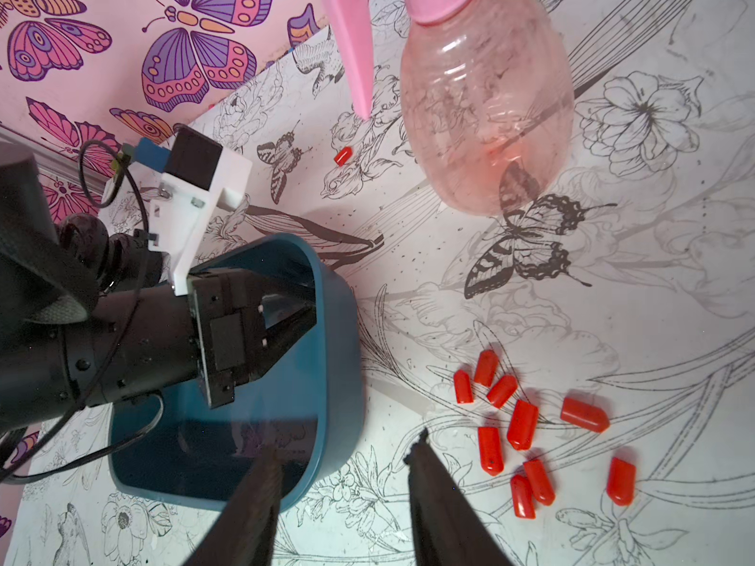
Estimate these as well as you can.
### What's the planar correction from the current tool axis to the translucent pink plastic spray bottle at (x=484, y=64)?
5.7 cm right; 10.3 cm up.

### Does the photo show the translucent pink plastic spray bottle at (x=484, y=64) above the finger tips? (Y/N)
Y.

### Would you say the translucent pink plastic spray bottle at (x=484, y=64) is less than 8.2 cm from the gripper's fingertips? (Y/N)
N.

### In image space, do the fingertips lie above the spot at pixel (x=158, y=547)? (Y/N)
Y.

